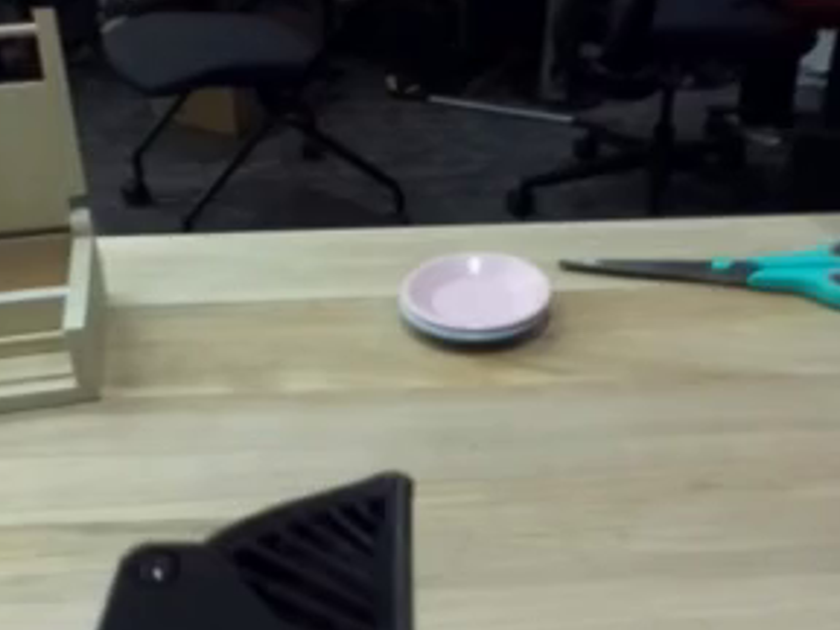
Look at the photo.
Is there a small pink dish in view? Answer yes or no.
Yes.
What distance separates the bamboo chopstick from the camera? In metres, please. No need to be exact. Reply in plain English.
This image doesn't seem to have a bamboo chopstick in it.
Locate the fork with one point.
There isn't a fork in this view.
